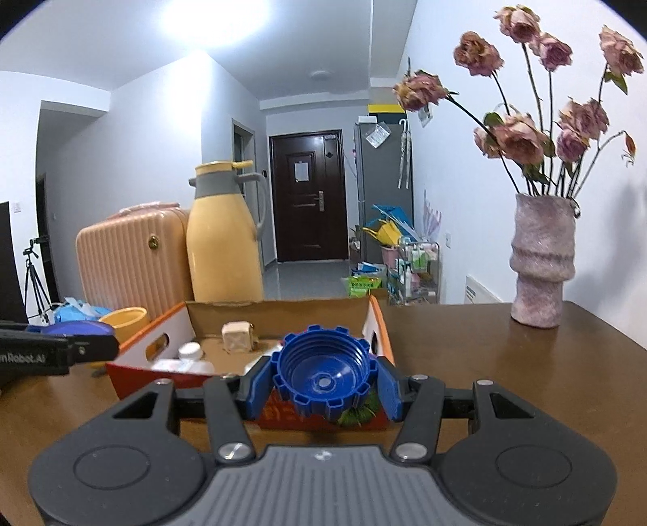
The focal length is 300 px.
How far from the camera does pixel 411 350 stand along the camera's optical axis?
43.1cm

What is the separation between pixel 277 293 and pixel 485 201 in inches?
105.43

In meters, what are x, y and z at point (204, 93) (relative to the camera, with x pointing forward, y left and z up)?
(2.327, 1.189, 1.966)

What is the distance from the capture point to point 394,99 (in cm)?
305.3

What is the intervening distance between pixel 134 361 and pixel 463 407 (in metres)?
0.390

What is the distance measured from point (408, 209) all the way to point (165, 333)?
2815 millimetres

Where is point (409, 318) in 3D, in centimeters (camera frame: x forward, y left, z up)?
(55.1, -16.0, -4.9)

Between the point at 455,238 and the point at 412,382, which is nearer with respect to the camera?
the point at 412,382

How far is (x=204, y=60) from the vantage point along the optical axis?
7.205ft

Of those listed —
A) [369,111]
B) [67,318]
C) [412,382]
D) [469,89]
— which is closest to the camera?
[412,382]

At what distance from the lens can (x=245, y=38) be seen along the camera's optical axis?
208.9 centimetres

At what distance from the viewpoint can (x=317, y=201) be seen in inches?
179.58

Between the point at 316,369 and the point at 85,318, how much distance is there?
0.552 metres

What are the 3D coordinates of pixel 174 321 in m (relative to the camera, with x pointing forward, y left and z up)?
(0.447, 0.245, -0.048)

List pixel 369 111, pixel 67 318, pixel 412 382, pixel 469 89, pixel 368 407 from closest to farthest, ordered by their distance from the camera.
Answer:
pixel 412 382 < pixel 368 407 < pixel 67 318 < pixel 469 89 < pixel 369 111

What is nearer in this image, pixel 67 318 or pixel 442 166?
pixel 67 318

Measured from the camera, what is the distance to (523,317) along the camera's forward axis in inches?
18.61

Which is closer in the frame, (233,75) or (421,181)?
(421,181)

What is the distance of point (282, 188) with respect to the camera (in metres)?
4.580

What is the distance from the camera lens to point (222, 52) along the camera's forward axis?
89.21 inches

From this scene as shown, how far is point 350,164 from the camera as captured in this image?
14.203ft

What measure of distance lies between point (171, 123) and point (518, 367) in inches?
127.31

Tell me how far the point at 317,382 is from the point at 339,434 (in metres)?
0.171
